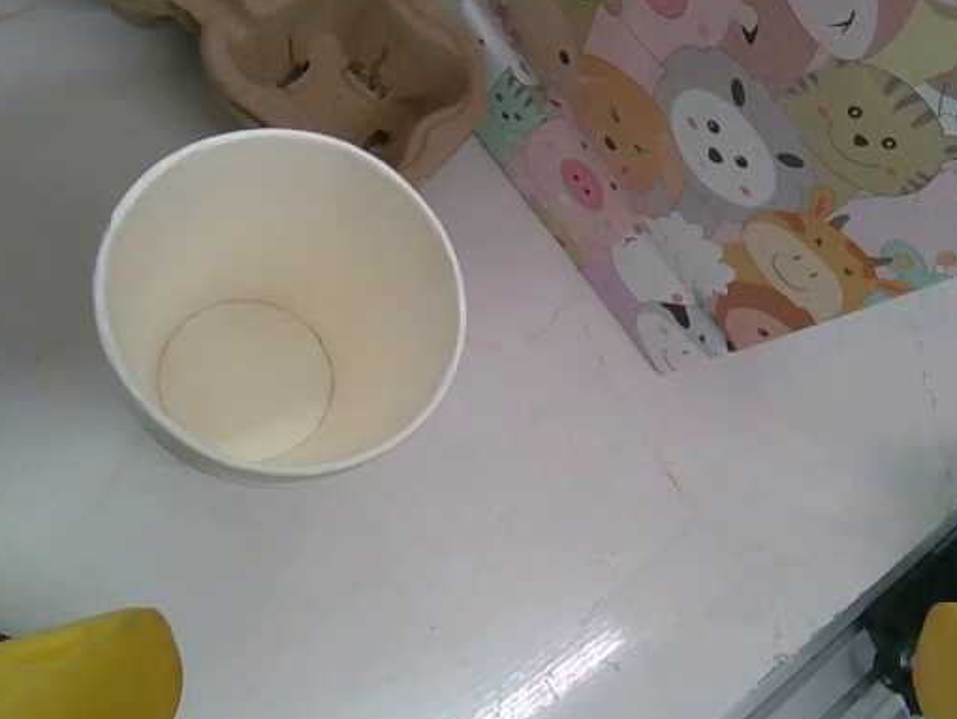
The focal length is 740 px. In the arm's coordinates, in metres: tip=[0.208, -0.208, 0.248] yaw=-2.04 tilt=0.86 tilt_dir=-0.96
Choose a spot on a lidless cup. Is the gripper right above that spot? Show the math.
Lidless cup: pixel (307, 239)
Spot straight below the gripper: (264, 610)
Offset right in the image: about -0.011 m, after correcting for the viewing angle (in raw pixels, the point is right of the landing spot)
Offset up in the image: about 0.113 m
Image right, in the arm's axes = (cos(yaw), sin(yaw)) = (cos(-2.04), sin(-2.04)) = (-0.452, -0.892)
Image up, in the arm's axes = (-sin(yaw), cos(yaw)) = (0.892, -0.452)
Move = offset right * image right + offset up * image up = -0.011 * (-0.452, -0.892) + 0.113 * (0.892, -0.452) = (0.106, -0.041) m
Goal = tip + move = (0.208, -0.208) + (0.106, -0.041) = (0.314, -0.249) m
Distance to move = sqrt(0.106^2 + (-0.041)^2) = 0.114 m
Lined up (within 0.02 m)? 0.114 >= 0.02, so no
